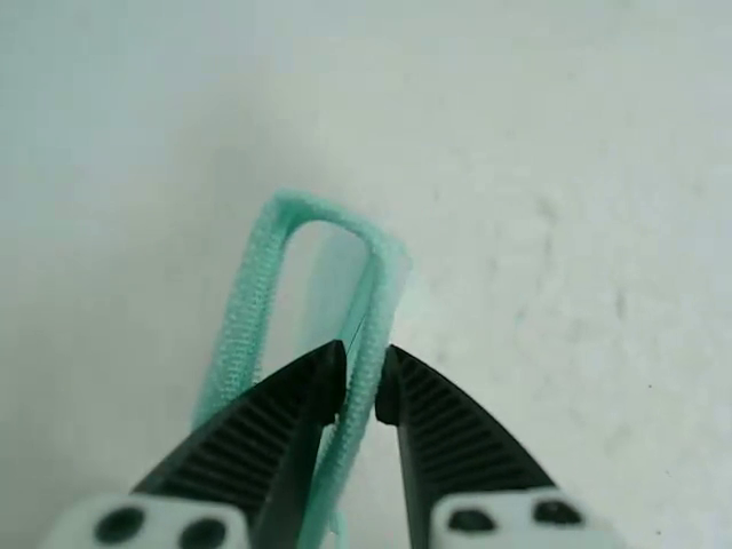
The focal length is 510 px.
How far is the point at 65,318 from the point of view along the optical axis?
0.345 m

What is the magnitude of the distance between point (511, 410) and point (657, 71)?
20.9 centimetres

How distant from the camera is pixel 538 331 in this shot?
0.294 meters

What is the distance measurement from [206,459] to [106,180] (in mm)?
313

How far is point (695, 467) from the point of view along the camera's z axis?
0.276 m

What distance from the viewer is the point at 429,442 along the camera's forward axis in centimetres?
9.8

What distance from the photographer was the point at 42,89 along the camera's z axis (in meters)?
0.363

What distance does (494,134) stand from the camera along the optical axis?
1.003 ft

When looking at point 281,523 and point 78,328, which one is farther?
point 78,328

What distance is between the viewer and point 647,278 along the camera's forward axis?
11.28 inches

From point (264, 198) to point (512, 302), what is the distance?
165 millimetres

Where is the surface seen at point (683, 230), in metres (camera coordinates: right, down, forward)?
(0.169, -0.024, 0.285)

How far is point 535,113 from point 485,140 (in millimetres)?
32

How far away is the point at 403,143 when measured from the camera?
314mm

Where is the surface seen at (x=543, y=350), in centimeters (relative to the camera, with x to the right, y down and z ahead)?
(9.5, 4.3, 29.2)

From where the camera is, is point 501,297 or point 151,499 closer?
point 151,499

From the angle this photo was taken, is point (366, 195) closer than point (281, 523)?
No

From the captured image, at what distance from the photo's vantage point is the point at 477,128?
0.308m

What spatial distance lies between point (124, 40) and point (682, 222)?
14.63 inches

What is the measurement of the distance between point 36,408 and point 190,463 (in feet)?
1.070

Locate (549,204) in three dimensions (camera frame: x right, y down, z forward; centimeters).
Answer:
(10.0, -4.1, 29.8)
